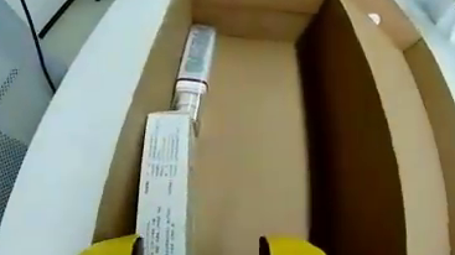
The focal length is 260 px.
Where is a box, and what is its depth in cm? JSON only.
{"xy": [165, 190], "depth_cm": 14.1}
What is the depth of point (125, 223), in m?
0.140
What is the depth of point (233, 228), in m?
0.184
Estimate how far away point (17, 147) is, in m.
0.249
